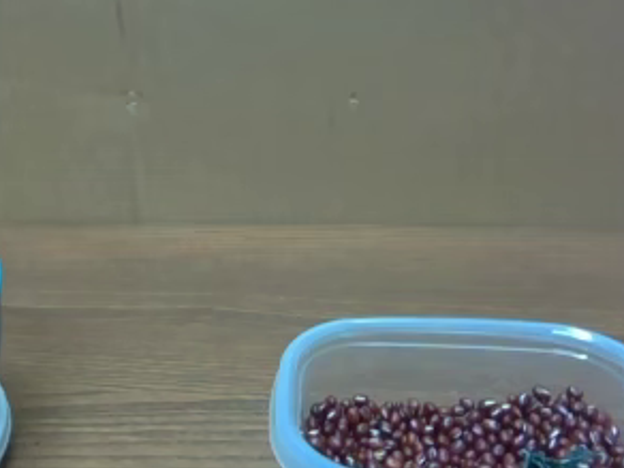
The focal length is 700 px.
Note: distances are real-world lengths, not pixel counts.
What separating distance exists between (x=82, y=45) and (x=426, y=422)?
16.56 inches

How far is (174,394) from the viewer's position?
0.41m

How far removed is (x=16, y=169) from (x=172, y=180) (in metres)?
0.15

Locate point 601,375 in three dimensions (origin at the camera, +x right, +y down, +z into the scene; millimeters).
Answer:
(126, 63, 339)

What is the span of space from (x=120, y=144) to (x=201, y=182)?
8.1 cm

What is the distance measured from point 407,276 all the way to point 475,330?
0.20m

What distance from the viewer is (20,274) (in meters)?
0.54

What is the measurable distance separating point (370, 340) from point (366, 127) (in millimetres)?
289

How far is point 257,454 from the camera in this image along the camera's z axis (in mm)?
364

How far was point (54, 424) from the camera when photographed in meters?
0.38

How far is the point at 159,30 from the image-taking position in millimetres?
568

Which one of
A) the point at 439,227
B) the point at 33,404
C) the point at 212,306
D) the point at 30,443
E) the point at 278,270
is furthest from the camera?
the point at 439,227

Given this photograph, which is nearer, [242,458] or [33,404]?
[242,458]

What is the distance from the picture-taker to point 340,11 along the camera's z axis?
564 millimetres

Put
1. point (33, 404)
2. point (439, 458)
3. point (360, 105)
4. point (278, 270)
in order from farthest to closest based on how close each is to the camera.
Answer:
1. point (360, 105)
2. point (278, 270)
3. point (33, 404)
4. point (439, 458)

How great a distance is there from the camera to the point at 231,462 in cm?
35.8

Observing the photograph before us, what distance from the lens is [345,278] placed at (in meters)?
0.54

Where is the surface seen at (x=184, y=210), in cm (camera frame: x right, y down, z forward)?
(-11.8, -2.2, 63.1)

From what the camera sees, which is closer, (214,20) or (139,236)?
(214,20)

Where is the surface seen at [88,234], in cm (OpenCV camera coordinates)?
(-20.5, 0.0, 61.4)

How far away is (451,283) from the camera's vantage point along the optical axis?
539 mm

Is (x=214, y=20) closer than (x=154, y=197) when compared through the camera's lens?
Yes

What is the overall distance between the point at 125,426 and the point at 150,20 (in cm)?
34.5
